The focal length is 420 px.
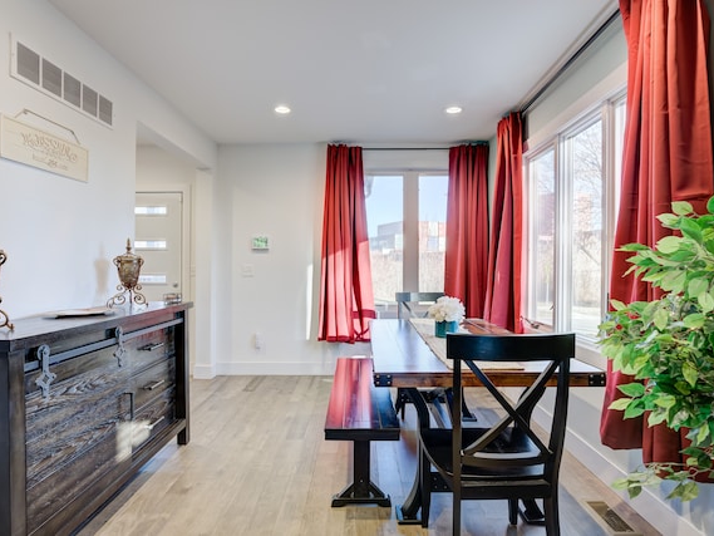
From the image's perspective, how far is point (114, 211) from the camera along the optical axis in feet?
8.89

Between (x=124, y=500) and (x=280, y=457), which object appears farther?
(x=280, y=457)

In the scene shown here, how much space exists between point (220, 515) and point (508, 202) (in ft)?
10.5

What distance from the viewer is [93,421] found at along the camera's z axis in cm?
190

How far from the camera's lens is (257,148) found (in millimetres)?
4678

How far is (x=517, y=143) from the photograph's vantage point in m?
3.62

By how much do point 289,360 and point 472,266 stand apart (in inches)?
88.5

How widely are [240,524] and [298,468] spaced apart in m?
0.58

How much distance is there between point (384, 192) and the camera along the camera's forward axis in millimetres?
4754

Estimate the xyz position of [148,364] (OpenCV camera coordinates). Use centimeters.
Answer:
(-120, 55, 242)

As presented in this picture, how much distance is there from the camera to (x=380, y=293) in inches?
188

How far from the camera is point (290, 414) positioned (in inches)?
135

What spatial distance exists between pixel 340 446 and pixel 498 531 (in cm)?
118

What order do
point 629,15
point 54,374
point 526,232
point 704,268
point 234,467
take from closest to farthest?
point 704,268 → point 54,374 → point 629,15 → point 234,467 → point 526,232

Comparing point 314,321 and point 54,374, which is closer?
point 54,374

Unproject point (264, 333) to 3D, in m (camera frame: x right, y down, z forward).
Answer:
(-1.04, 0.73, 4.69)

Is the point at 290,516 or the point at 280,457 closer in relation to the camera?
the point at 290,516

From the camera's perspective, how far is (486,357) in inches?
57.5

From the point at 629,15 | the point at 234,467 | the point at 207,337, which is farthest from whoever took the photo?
the point at 207,337

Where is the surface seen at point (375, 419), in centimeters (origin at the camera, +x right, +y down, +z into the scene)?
(9, 76, 212)

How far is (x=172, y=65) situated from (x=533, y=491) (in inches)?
124

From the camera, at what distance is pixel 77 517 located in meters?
1.74

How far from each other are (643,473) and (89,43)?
3257 mm
